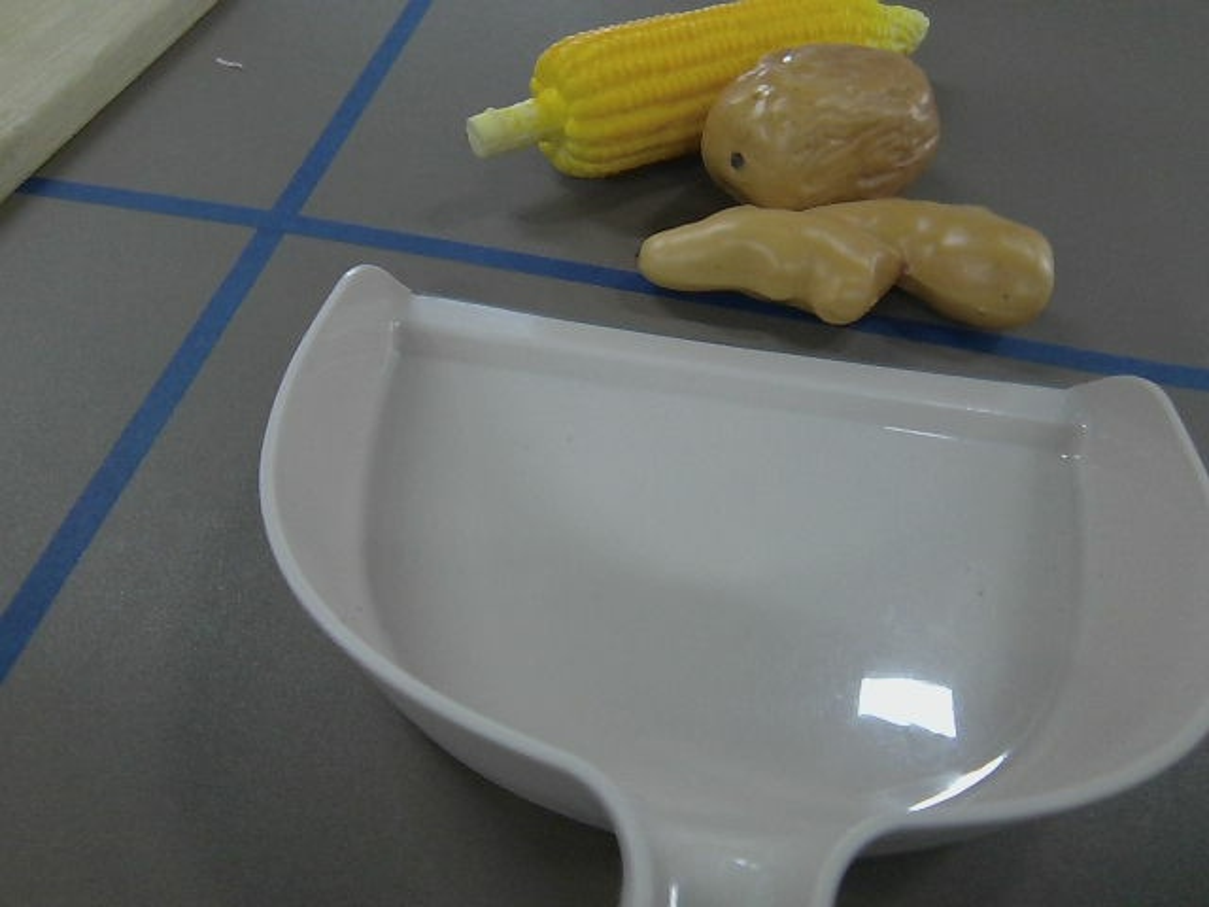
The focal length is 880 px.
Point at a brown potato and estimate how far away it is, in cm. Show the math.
Location: (828, 123)
Endpoints: (703, 141), (936, 108)
Size in pixels = √((936 - 703)² + (141 - 108)²) = 235 px
Physical size ≈ 8.2 cm
Depth = focal length × physical size / size in pixels = 880 × 8.2 / 235 = 30.7 cm
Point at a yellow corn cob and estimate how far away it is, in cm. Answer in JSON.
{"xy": [624, 93], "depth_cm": 30.2}
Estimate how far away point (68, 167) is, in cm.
32.5
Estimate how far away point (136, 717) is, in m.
0.21
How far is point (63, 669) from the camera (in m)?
0.21
